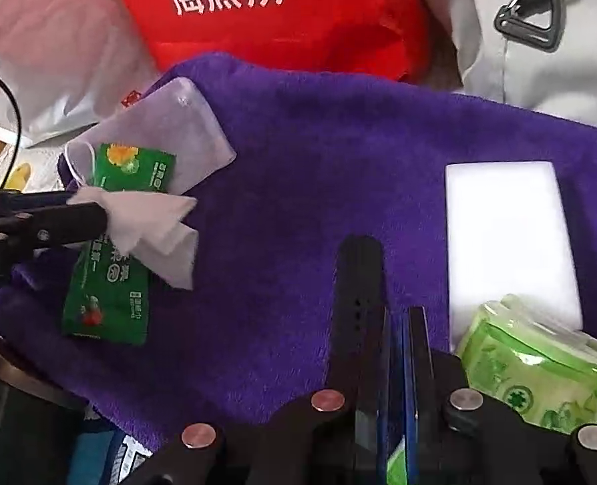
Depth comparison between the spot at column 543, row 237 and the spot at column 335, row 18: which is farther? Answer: the spot at column 335, row 18
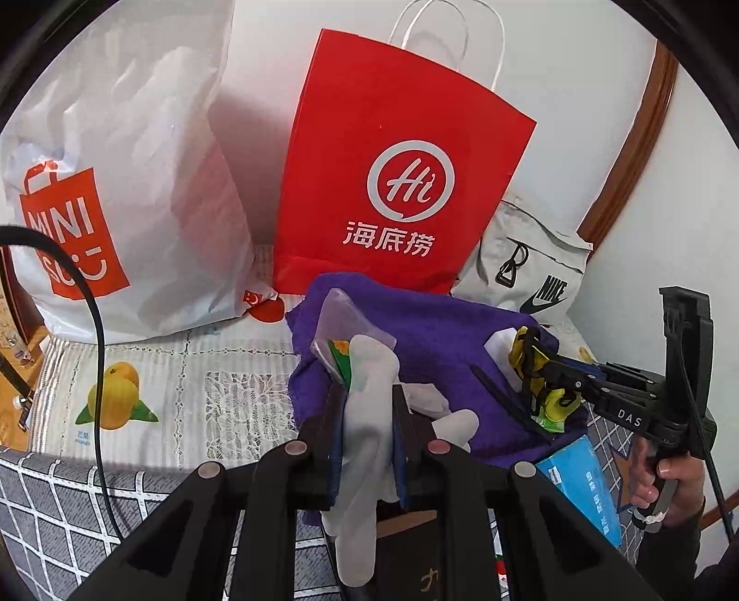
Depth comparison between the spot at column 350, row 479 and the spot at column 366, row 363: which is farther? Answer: the spot at column 366, row 363
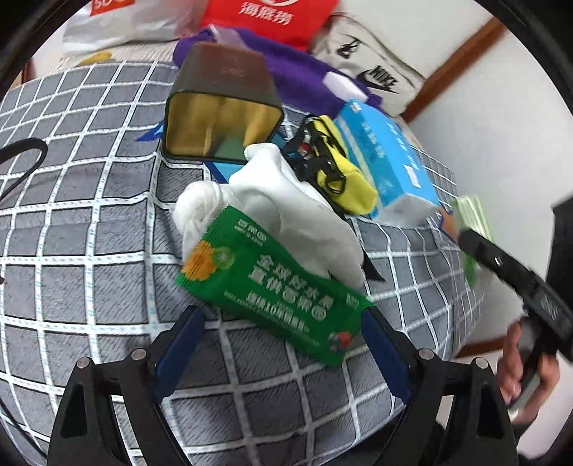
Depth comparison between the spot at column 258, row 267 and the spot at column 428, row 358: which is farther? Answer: the spot at column 258, row 267
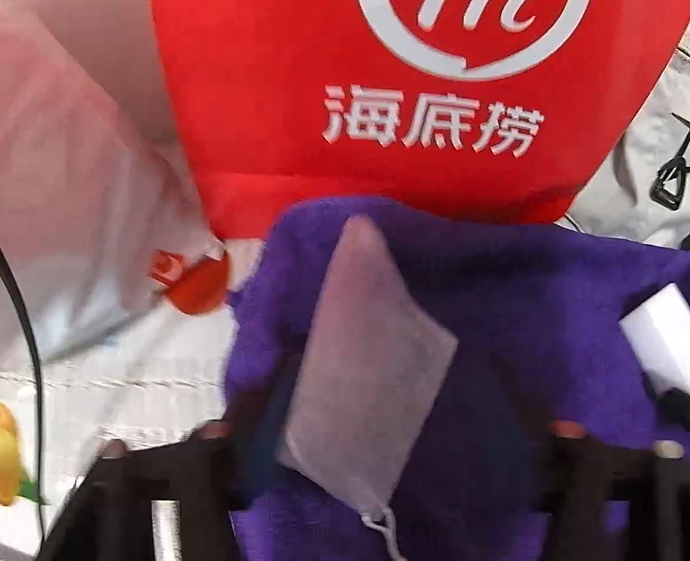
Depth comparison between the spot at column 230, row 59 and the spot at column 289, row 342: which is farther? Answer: the spot at column 289, row 342
